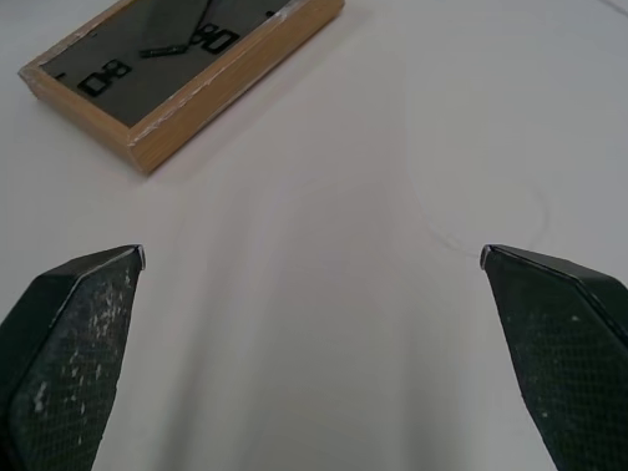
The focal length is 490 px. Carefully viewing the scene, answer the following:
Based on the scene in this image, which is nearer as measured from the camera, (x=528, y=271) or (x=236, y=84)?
(x=528, y=271)

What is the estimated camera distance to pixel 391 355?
0.162 metres

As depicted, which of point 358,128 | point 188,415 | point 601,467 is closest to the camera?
point 601,467

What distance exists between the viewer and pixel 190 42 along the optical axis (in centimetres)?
24.6

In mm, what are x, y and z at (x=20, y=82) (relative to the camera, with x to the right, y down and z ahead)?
(-183, -95, 291)

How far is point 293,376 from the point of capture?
16.3 cm

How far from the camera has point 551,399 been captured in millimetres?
82

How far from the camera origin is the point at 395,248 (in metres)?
0.184

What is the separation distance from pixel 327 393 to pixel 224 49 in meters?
0.170

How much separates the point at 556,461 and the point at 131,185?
0.200 metres

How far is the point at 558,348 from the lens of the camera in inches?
3.13

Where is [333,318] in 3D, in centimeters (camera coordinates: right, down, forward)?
(0.6, 2.9, 17.3)

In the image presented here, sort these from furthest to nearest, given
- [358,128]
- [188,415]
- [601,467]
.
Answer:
1. [358,128]
2. [188,415]
3. [601,467]

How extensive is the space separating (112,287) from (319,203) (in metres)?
0.127

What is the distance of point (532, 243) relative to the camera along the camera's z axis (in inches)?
6.95

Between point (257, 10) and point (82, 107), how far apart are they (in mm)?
102

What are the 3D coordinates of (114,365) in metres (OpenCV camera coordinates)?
(-0.035, 0.023, 0.084)

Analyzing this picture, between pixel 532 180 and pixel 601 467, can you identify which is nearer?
pixel 601 467

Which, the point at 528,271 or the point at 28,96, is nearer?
the point at 528,271

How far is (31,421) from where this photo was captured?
5.6 centimetres

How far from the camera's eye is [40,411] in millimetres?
58

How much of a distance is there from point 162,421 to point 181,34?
191mm

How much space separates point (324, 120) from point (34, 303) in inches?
7.22
